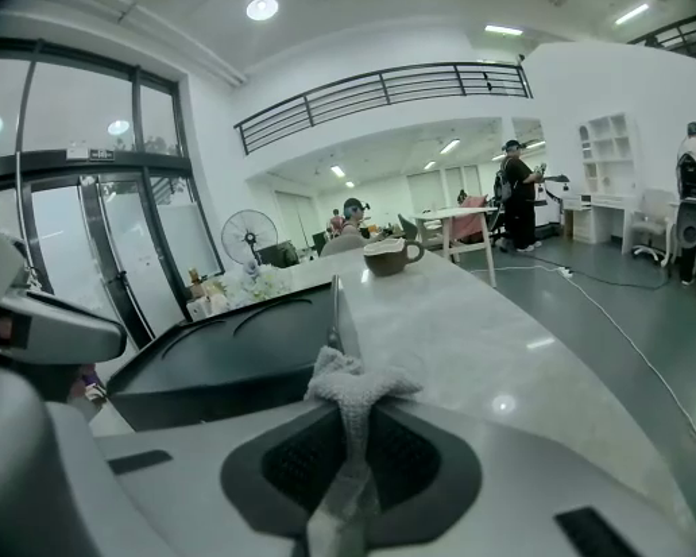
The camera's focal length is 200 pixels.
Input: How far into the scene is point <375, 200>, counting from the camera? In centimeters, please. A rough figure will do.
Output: 528 centimeters
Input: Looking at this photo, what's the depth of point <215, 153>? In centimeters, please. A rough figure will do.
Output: 298 centimeters
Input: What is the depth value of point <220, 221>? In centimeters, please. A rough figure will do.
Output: 302 centimeters
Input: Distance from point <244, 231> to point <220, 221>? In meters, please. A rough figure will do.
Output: 0.69 meters
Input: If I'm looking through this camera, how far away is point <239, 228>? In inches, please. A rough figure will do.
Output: 108 inches
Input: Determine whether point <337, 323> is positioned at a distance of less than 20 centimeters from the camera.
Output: yes
